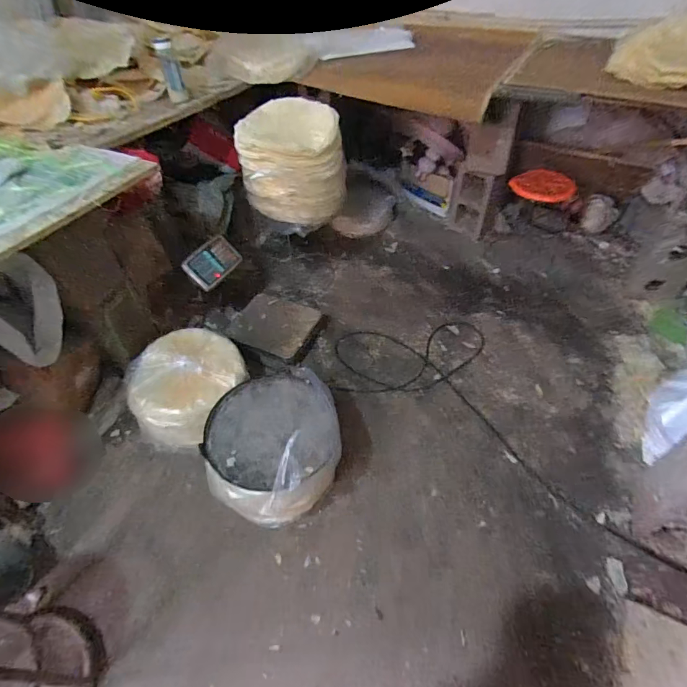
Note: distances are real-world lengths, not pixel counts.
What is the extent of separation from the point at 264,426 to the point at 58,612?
721mm

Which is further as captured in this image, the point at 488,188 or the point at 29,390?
the point at 488,188

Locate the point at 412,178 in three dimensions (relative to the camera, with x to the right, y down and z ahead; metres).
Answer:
(0.391, -0.931, 2.333)

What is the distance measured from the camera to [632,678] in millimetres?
993

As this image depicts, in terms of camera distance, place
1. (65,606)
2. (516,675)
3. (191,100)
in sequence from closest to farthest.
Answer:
(516,675), (65,606), (191,100)

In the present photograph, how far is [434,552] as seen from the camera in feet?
4.029

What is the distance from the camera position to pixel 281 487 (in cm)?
104.5

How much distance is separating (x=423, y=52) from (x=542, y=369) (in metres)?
1.517

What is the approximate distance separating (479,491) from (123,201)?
5.241 feet

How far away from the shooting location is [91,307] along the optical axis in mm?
1404

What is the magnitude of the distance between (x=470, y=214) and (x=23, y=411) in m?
2.116

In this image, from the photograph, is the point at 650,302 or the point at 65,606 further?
the point at 650,302

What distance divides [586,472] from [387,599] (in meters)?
0.758

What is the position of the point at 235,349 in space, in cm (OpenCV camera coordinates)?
(-38.7, 2.1, 147.8)

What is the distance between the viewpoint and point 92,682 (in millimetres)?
1020

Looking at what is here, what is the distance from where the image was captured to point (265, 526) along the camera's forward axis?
1269 millimetres

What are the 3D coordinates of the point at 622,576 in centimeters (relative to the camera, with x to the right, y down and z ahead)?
(77.1, 64.4, 114.1)

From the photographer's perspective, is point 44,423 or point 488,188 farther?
point 488,188

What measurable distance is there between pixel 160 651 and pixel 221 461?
491 mm

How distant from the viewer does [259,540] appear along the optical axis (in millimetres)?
1249

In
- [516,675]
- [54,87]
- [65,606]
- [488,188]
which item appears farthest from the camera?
[488,188]

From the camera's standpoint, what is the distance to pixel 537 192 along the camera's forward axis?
6.104 ft

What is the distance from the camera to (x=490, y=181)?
2000 millimetres
